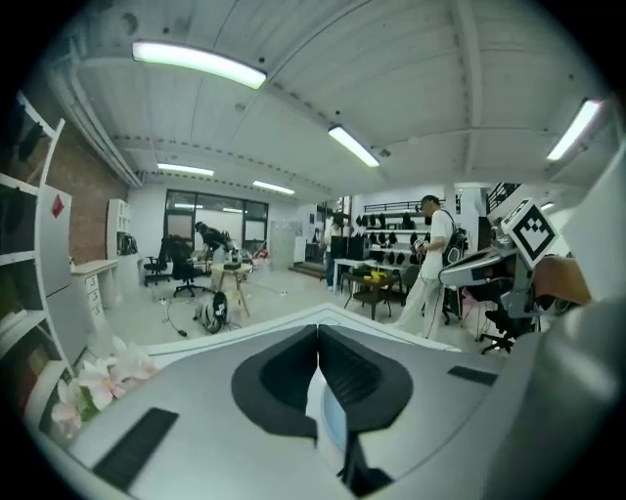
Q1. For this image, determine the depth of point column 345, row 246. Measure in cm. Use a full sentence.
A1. The depth of point column 345, row 246 is 302.7 cm.

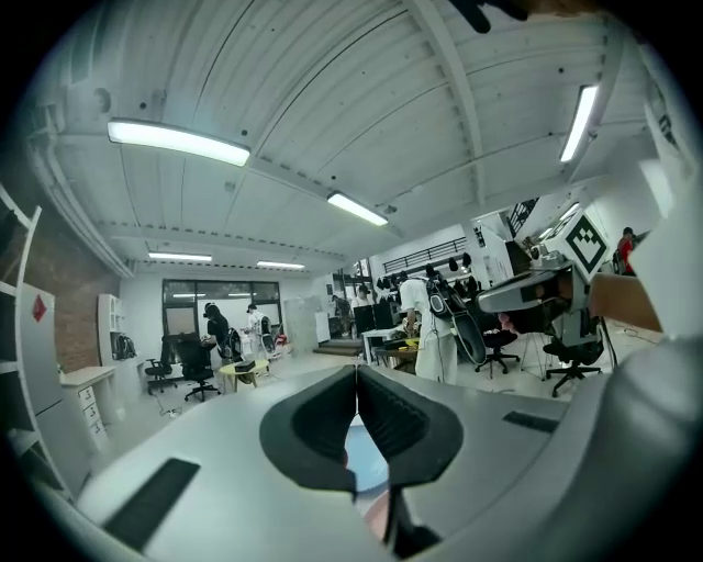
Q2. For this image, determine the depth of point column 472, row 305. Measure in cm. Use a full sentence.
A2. The depth of point column 472, row 305 is 224.9 cm.

